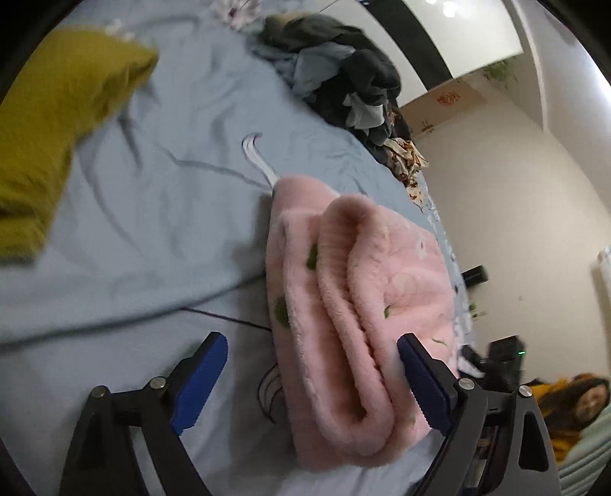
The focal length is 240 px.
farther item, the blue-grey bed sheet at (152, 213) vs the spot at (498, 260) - The spot at (498, 260)
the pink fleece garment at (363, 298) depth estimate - 11.2 centimetres
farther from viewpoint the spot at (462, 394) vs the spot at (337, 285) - The spot at (337, 285)
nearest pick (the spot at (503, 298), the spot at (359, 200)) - The spot at (359, 200)
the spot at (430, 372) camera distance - 7.8 centimetres
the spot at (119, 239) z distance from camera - 8.9 centimetres
